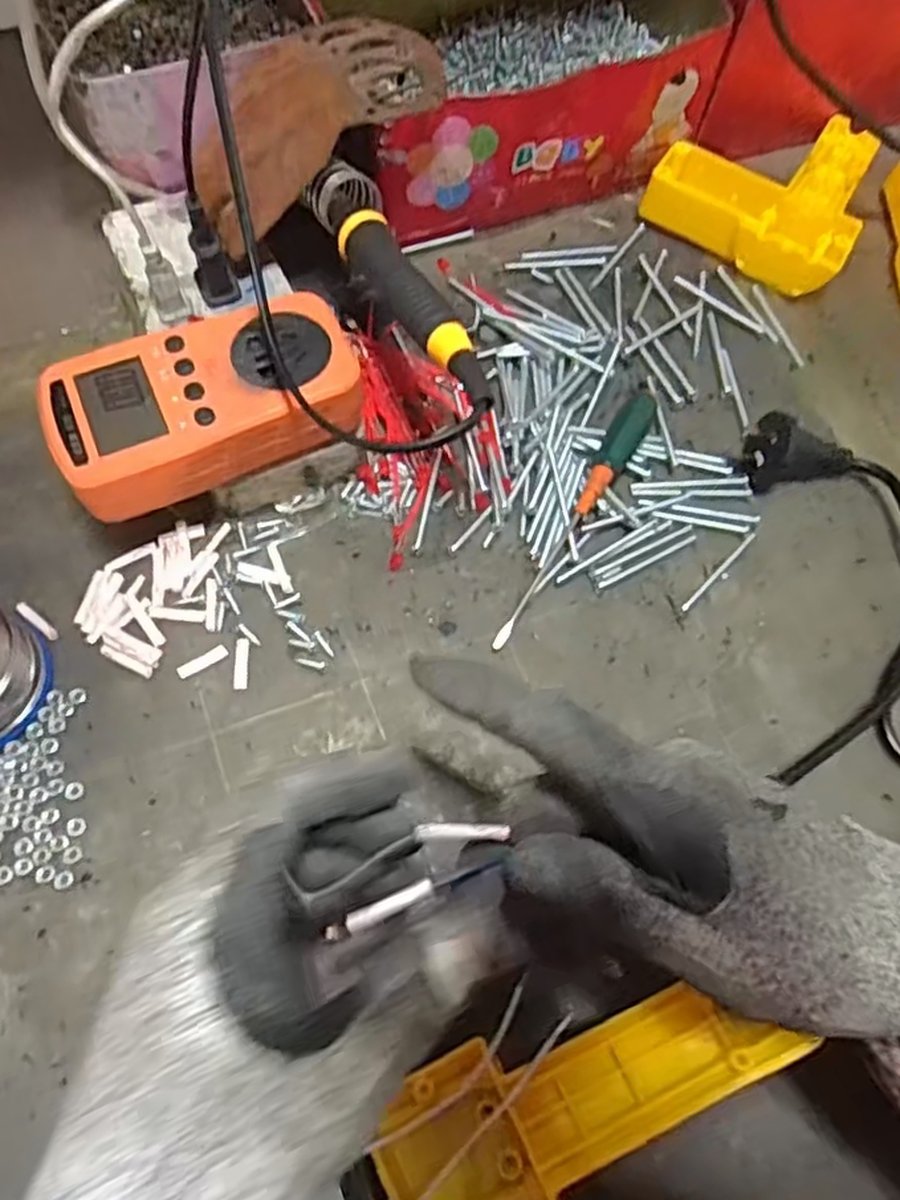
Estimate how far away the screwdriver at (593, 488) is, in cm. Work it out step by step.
Opposite edges: (651, 394), (492, 644)
Actual size across the view ≈ 13.9 cm
Size in the image = sqrt((651 - 492)^2 + (644 - 394)^2) = 296 px
Focal length ≈ 760 px
Distance from the camera = focal length * actual size / size in the image = 760 * 13.9 / 296 = 35.7 cm
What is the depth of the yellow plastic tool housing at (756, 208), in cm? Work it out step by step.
Opposite edges: (641, 218), (859, 218)
Actual size across the view ≈ 12.9 cm
Size in the image = 859 - 641 = 218 px
Distance from the camera = focal length * actual size / size in the image = 760 * 12.9 / 218 = 45.0 cm
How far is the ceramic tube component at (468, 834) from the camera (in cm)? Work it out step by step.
Opposite edges: (413, 832), (510, 832)
Actual size across the view ≈ 2.8 cm
Size in the image = 510 - 413 = 97 px
Distance from the camera = focal length * actual size / size in the image = 760 * 2.8 / 97 = 21.9 cm
